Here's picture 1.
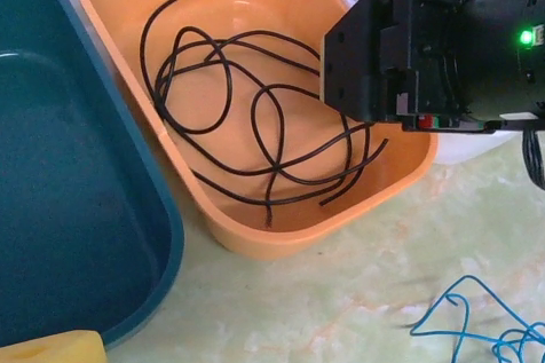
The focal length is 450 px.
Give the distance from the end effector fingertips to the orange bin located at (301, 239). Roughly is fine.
14 centimeters
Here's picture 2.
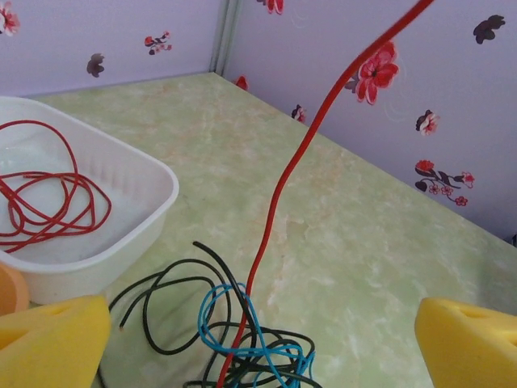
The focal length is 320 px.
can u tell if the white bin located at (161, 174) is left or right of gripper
left
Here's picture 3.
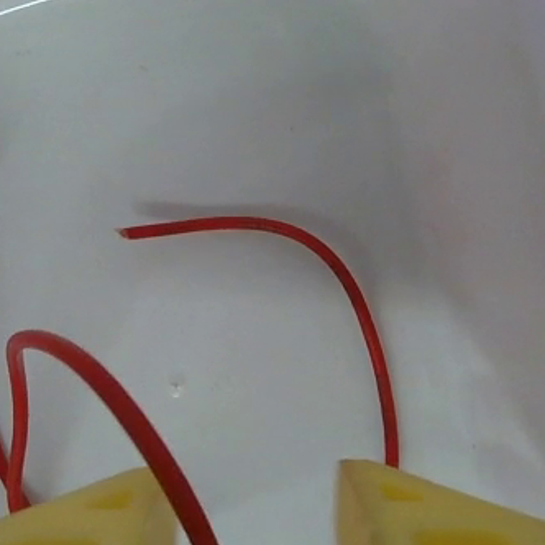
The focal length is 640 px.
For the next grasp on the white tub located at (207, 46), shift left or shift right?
left
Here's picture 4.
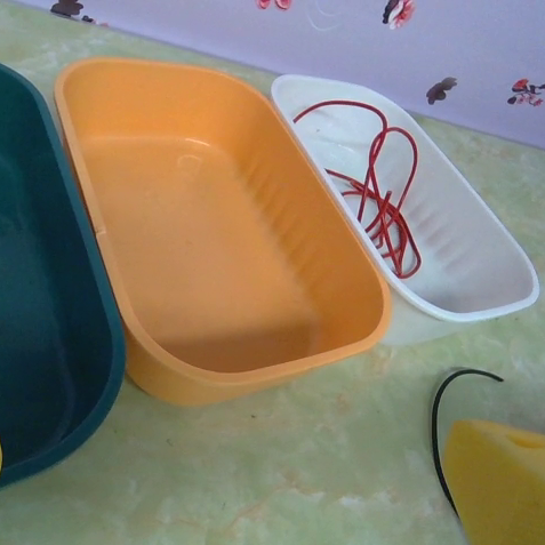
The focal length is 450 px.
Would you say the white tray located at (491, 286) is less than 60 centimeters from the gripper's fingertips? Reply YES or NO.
YES
